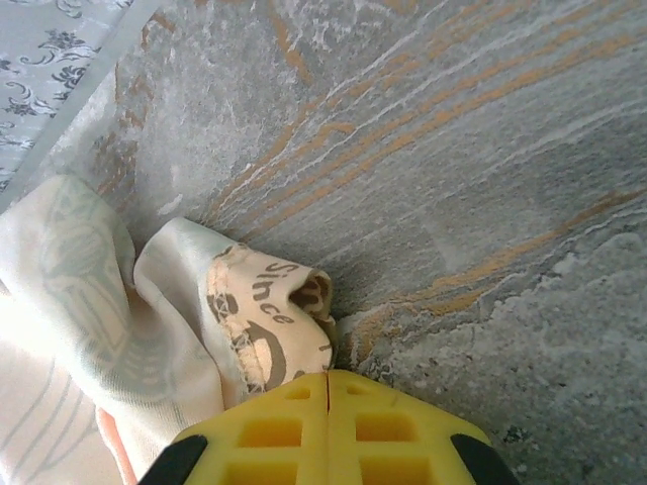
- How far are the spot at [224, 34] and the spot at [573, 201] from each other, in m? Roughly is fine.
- 0.09 m
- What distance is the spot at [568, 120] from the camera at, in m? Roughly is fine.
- Around 0.06 m.
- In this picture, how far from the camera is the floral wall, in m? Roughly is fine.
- Roughly 0.15 m from the viewpoint.
